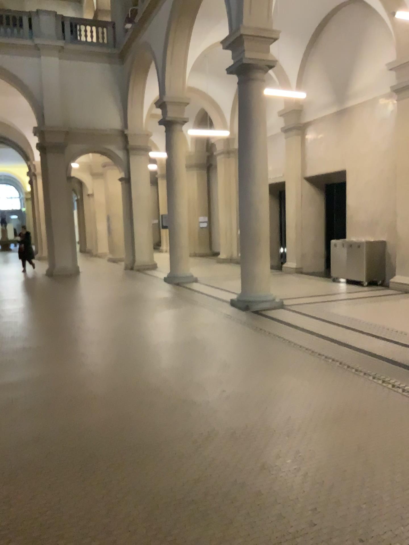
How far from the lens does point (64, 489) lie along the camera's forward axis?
2756 mm

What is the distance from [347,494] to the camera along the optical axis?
2.63 metres

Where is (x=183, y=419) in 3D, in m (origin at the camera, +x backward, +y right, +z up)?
(-3.67, -0.16, -1.23)

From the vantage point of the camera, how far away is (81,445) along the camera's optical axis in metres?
3.30

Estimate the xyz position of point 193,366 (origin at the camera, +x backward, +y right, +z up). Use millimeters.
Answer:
(-4980, -106, -1087)

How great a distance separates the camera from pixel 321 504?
2.54 meters

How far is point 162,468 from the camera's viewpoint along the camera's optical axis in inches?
116

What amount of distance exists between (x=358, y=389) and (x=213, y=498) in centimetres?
209

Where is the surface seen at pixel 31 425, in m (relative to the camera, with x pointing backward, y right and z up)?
(-3.64, -1.37, -1.27)

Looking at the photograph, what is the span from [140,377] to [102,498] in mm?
2051

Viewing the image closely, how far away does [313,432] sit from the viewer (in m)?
3.39

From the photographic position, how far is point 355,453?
3.07 metres

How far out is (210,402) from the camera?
13.1 ft

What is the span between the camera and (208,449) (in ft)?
10.4
